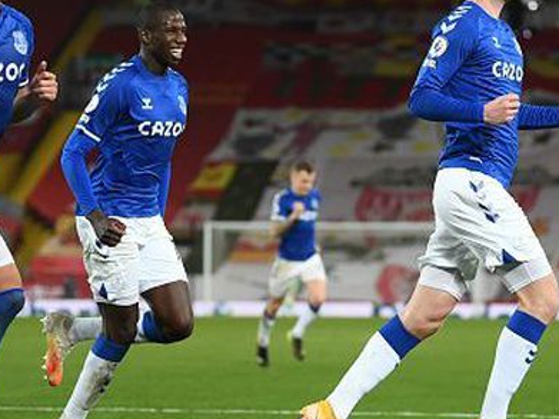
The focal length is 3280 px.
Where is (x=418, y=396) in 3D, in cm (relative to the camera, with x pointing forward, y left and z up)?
(2364, -100, -135)

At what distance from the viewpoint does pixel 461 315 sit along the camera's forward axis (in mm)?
48848

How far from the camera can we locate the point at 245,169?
57559 millimetres

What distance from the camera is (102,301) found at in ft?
54.8

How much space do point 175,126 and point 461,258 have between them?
231 cm

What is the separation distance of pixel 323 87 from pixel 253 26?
161 inches

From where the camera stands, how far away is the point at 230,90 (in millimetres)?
61986

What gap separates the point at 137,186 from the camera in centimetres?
1711

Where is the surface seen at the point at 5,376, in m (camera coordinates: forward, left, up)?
(26.53, 2.22, -1.35)

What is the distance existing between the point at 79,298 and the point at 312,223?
1751 centimetres

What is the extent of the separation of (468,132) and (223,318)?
3359cm

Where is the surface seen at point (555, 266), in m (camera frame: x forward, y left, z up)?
(52.25, -4.39, -0.91)

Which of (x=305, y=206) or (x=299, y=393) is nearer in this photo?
(x=299, y=393)

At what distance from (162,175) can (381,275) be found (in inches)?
1355

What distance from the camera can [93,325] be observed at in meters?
18.1

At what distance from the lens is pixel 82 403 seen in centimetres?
1647

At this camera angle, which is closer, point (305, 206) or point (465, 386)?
point (465, 386)

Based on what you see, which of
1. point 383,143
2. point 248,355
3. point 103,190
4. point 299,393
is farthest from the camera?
point 383,143

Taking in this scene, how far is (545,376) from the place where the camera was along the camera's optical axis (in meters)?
27.6

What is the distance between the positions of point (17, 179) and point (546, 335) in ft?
65.5

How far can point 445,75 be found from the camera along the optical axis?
1472cm

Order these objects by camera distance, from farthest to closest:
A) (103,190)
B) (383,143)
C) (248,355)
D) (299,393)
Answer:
(383,143) > (248,355) > (299,393) > (103,190)

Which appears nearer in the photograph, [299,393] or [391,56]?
[299,393]
